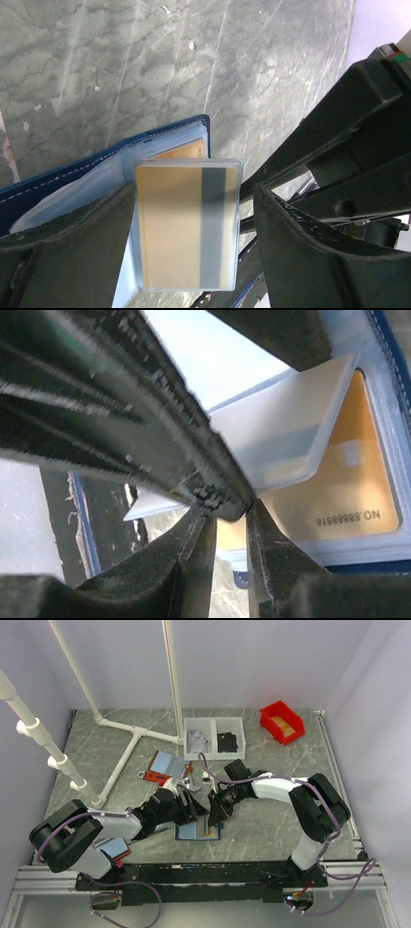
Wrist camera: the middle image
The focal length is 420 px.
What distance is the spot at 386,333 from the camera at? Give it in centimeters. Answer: 13.5
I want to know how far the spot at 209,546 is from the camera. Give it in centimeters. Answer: 12.3
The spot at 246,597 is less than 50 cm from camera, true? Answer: Yes.
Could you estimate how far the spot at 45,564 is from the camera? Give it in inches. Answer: 14.8
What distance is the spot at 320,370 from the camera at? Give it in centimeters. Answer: 14.0
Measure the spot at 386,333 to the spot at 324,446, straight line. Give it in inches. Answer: 2.2
